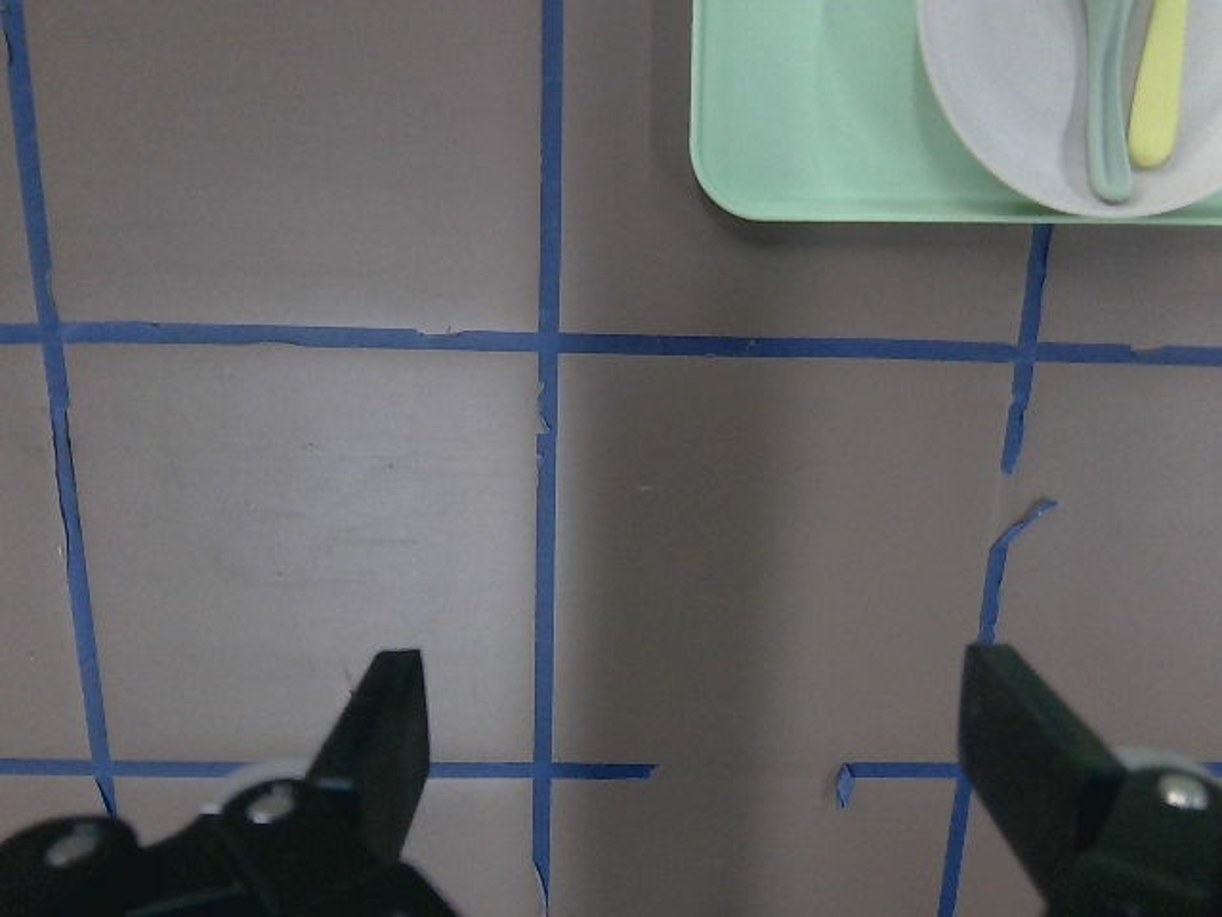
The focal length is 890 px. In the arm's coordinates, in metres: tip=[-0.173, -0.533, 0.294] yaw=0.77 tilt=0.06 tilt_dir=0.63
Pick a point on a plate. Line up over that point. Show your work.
Plate: pixel (1003, 58)
Going straight down, the gripper lands at: (628, 409)
Offset right in the picture ≈ 0.174 m
Offset up in the picture ≈ 0.160 m
Picture right, in the arm's axes = (cos(yaw), sin(yaw)) = (cos(0.77), sin(0.77)) = (0.718, 0.696)
Picture up, in the arm's axes = (-sin(yaw), cos(yaw)) = (-0.696, 0.718)
Move = offset right × picture right + offset up × picture up = 0.174 × (0.718, 0.696) + 0.160 × (-0.696, 0.718) = (0.014, 0.236) m
Goal = tip + move = (-0.173, -0.533) + (0.014, 0.236) = (-0.159, -0.297) m
Distance to move = √(0.014² + 0.236²) = 0.236 m
Lined up before the move (within 0.02 m)? 0.236 ≥ 0.02, so no
